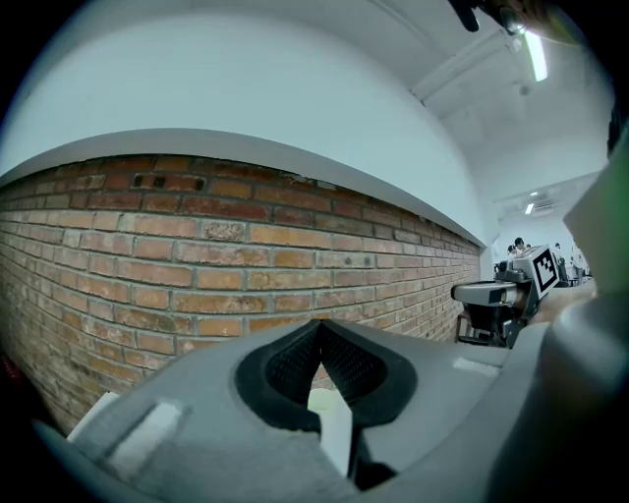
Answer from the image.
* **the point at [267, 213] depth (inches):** 14.9
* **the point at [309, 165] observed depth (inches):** 13.4
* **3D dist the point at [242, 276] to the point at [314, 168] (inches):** 12.8
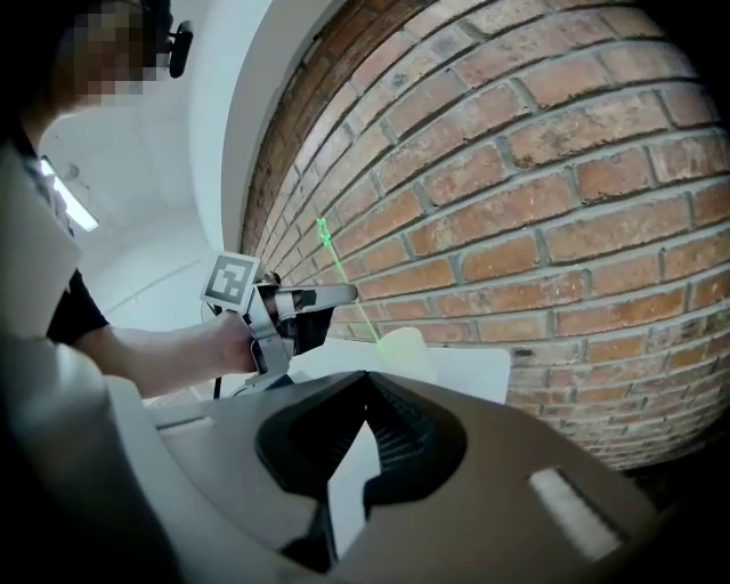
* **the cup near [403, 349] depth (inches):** 9.8
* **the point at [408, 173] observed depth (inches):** 8.8
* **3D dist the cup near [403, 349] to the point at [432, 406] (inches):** 7.6
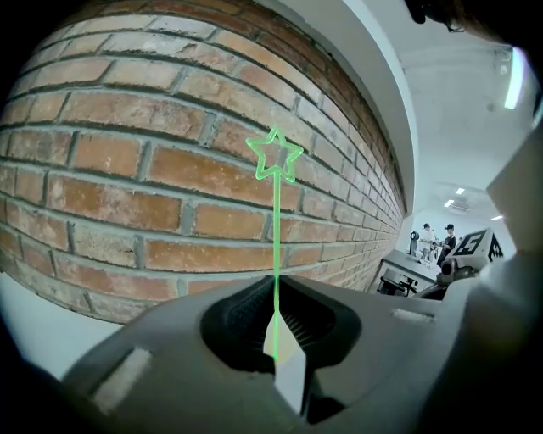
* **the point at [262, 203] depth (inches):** 7.8
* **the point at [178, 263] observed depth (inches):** 5.9
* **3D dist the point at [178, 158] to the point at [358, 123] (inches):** 18.8
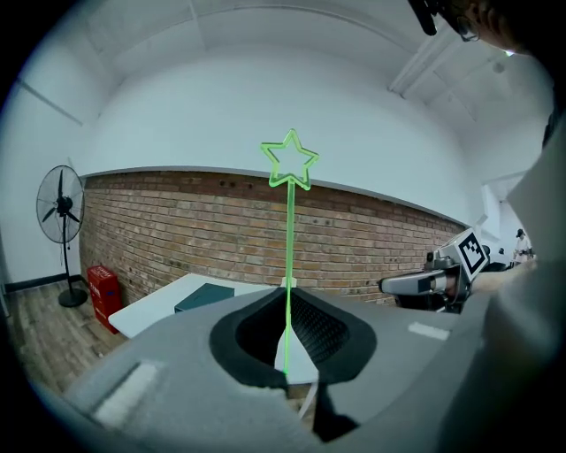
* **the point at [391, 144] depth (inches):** 30.8
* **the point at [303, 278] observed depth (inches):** 33.0
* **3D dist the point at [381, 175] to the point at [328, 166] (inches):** 15.9
